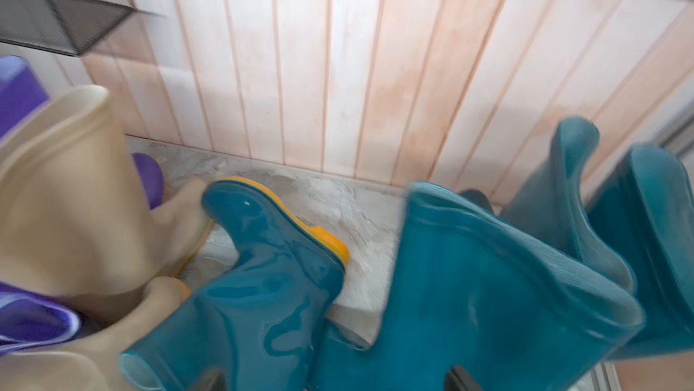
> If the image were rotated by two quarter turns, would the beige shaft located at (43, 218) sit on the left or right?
right
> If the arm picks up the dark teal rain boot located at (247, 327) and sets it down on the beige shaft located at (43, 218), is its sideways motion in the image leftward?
yes
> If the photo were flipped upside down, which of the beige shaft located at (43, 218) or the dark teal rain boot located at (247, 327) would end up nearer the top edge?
the dark teal rain boot
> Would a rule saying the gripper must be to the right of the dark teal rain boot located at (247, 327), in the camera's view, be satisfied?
yes
